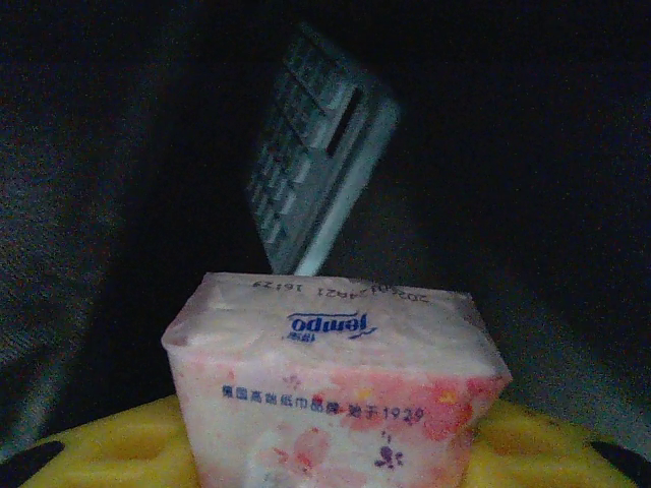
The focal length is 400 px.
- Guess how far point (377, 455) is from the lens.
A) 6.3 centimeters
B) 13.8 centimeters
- A)
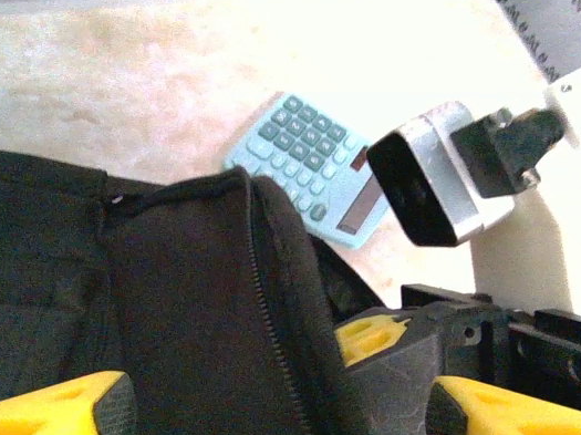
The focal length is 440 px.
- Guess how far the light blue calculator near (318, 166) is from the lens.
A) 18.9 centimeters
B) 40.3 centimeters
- B)
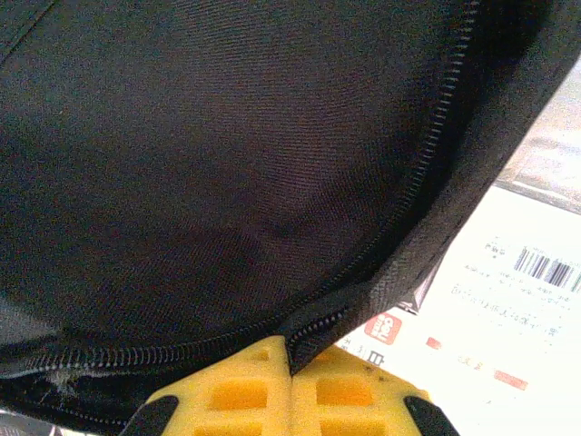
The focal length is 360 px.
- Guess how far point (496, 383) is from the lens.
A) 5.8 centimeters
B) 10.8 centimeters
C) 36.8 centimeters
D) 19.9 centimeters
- D)
